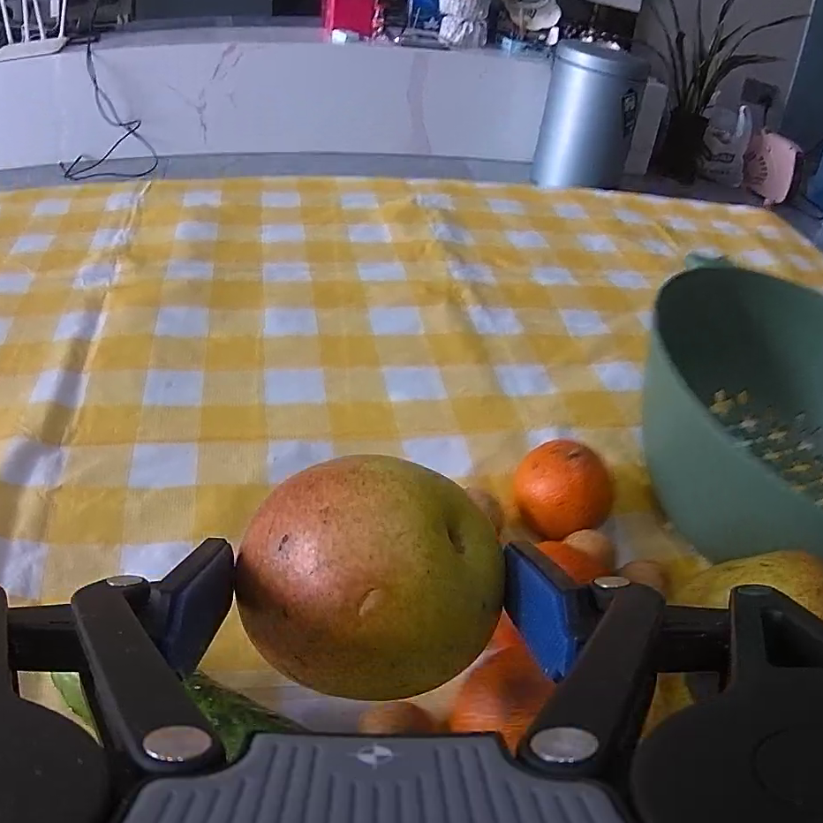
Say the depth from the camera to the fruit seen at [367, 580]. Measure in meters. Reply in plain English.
The z-distance from the camera to the fruit seen at [367, 580] is 0.12 m.
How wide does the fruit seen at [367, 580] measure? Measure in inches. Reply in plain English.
The breadth of the fruit seen at [367, 580] is about 2 in.
